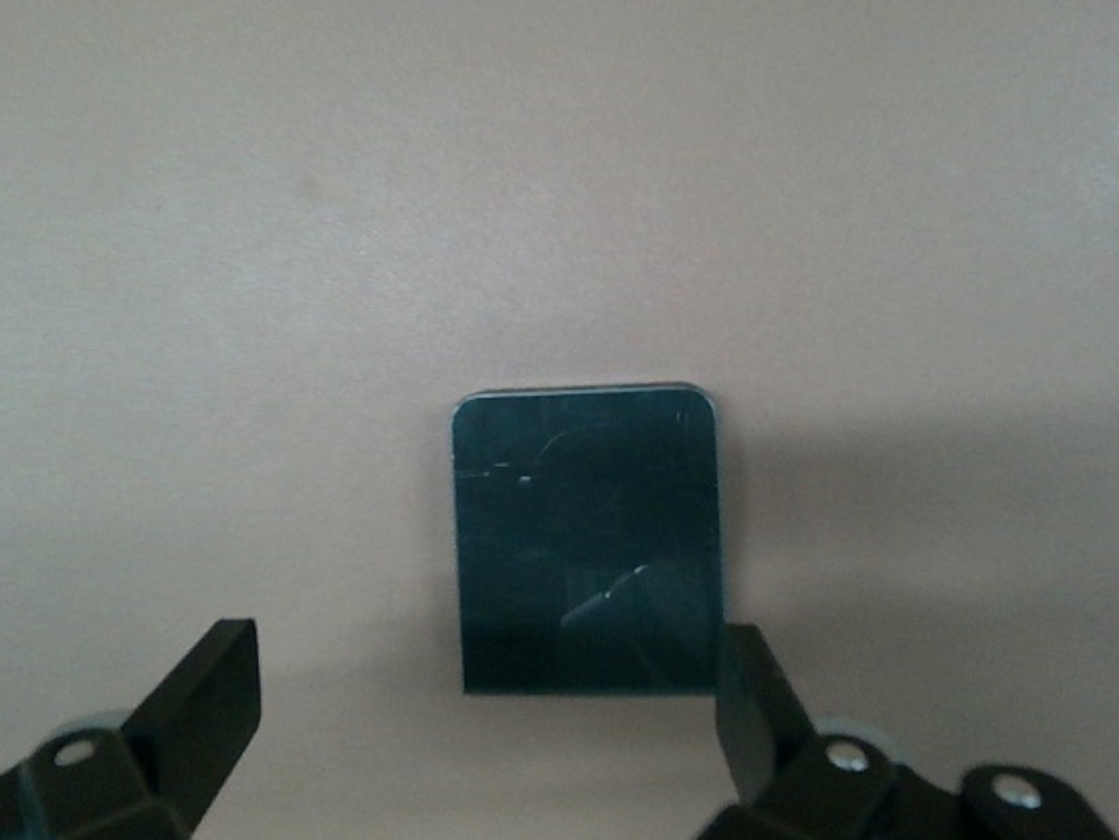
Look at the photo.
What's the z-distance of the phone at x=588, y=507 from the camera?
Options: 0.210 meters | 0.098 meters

0.210 meters

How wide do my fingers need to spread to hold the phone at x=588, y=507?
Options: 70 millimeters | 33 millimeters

70 millimeters

